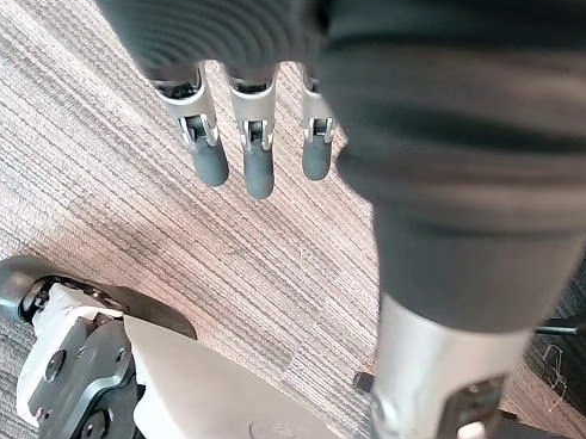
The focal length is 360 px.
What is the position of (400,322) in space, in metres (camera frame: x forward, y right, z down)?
(0.066, 0.020, 0.019)

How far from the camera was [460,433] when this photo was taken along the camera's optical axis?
66 millimetres

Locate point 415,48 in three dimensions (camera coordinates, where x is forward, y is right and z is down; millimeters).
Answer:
(48, 15, -21)

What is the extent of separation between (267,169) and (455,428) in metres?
0.123

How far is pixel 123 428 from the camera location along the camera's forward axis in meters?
0.110

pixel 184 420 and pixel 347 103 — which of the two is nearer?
pixel 347 103

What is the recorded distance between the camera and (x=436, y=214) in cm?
5.4

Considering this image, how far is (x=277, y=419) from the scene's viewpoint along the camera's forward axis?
0.086 m

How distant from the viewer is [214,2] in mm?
67

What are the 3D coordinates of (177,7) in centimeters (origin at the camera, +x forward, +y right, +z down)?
(6.9, -2.2, -3.9)

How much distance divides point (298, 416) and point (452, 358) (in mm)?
49

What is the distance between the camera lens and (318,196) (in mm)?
509

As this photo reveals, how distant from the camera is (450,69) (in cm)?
4.7

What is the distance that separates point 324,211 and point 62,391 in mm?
398

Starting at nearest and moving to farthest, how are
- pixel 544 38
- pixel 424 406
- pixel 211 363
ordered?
pixel 544 38
pixel 424 406
pixel 211 363

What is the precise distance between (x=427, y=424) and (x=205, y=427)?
4.7cm

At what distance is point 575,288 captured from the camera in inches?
28.72

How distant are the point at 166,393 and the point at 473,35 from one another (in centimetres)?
9.7

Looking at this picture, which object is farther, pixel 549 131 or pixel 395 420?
pixel 395 420

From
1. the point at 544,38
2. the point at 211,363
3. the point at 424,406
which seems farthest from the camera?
the point at 211,363

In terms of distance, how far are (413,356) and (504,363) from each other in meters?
0.014

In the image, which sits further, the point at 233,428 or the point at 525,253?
the point at 233,428

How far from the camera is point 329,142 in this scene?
0.151 m
